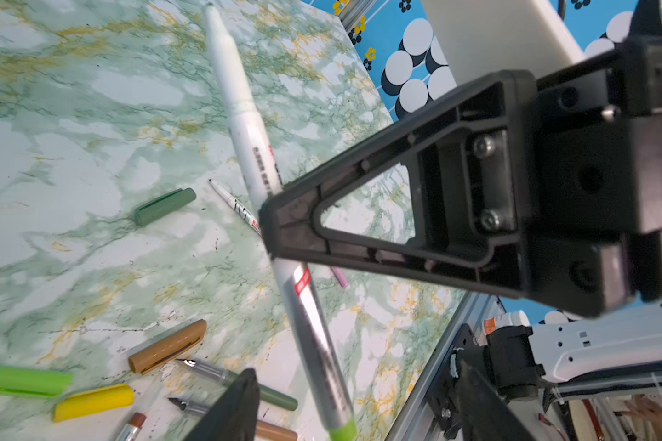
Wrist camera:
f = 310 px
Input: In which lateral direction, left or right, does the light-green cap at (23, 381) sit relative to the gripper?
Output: left
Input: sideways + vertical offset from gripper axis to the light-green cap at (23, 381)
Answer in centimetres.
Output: 20.4 left and 8.8 down
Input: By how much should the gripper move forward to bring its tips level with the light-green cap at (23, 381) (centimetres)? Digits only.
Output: 6.7
